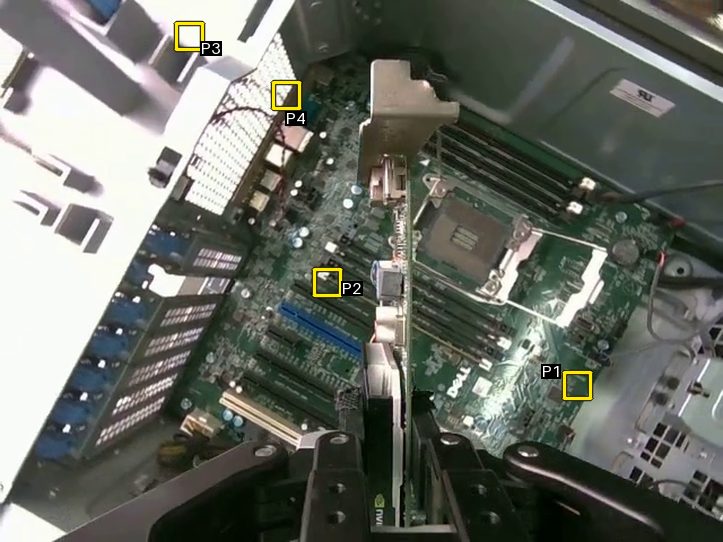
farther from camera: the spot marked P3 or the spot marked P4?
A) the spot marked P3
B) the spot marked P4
A
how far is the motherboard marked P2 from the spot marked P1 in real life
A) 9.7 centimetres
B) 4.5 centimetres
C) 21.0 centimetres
C
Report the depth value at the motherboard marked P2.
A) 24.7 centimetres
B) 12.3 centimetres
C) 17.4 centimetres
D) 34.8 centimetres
D
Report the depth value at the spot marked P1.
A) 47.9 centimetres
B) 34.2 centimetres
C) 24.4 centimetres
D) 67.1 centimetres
B
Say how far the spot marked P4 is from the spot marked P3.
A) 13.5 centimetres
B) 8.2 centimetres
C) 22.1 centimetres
A
